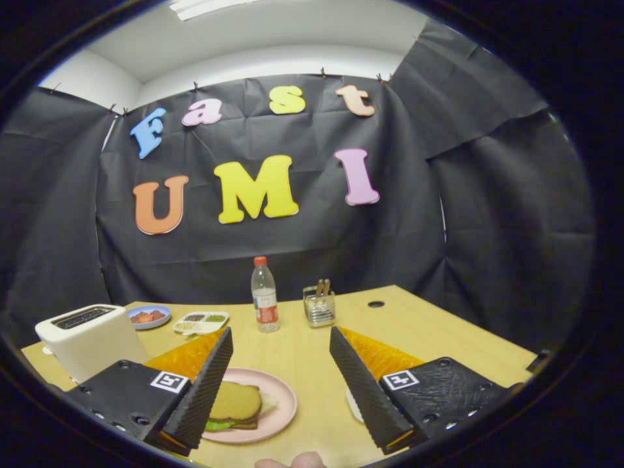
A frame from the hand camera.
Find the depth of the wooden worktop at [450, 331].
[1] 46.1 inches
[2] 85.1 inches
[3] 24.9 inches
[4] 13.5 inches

4

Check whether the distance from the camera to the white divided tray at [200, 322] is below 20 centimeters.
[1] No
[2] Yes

1

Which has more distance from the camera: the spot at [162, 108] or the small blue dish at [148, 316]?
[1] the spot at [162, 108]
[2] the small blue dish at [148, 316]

1

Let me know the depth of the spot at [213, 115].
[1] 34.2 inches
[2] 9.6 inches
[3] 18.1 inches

1

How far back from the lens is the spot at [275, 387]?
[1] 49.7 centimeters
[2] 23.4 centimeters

2

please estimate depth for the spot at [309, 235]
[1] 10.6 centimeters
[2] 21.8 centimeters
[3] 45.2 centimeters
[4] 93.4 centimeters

4

